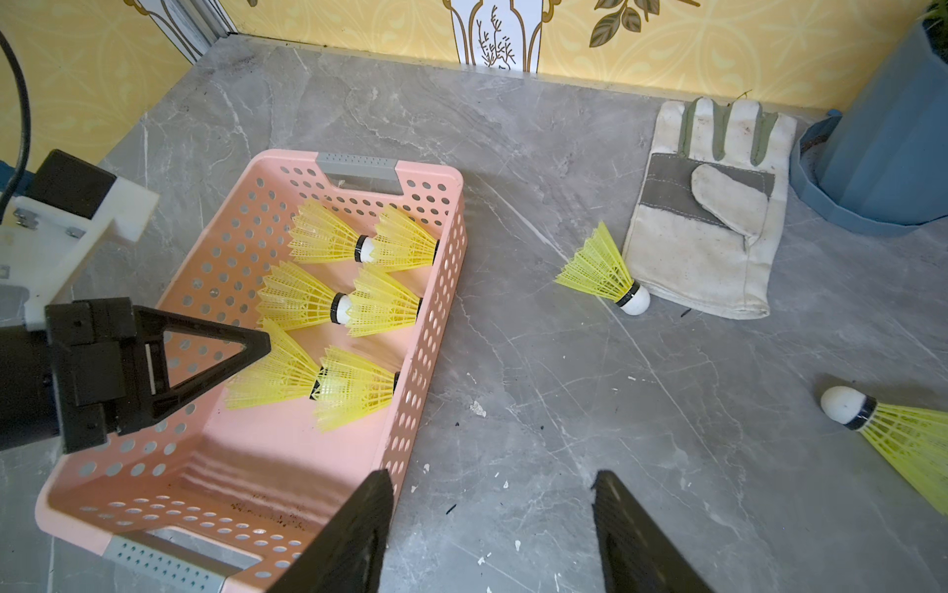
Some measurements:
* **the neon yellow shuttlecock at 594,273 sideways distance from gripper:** Right by 0.091m
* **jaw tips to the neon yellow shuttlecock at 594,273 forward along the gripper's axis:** 0.201m
